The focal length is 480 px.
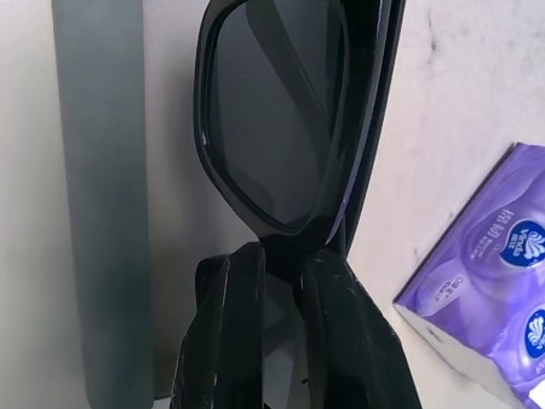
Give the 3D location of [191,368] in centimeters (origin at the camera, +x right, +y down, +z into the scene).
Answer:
(-1.4, 2.9, 8.3)

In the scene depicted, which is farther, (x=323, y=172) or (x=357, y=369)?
(x=323, y=172)

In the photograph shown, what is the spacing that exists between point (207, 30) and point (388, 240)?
0.535 ft

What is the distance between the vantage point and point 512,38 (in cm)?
26.2

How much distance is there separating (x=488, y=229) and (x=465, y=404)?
0.153 metres

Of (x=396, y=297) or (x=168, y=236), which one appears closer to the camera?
(x=168, y=236)

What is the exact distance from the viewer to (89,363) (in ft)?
0.510

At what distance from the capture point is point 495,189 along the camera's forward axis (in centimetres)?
27.0

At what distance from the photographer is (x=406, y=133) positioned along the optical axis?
0.780ft

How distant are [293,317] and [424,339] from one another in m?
0.195

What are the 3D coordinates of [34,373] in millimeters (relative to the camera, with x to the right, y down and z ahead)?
(-87, 62, 165)

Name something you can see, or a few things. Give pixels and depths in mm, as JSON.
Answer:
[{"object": "purple tissue pack", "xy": [509, 281], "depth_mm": 235}]

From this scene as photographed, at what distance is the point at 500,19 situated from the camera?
25.3cm

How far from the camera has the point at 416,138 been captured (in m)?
0.242

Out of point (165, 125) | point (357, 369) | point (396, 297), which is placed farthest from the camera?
point (396, 297)

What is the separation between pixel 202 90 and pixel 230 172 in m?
0.023

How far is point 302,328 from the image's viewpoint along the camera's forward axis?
0.408 feet

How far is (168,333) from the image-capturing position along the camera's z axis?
190 mm
